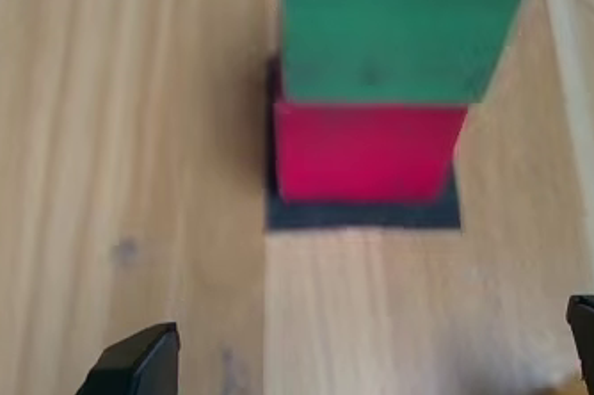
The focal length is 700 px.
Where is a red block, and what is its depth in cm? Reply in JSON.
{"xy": [363, 155], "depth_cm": 15.9}
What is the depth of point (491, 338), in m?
0.166
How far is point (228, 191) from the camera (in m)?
0.180
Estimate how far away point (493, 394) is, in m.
0.161
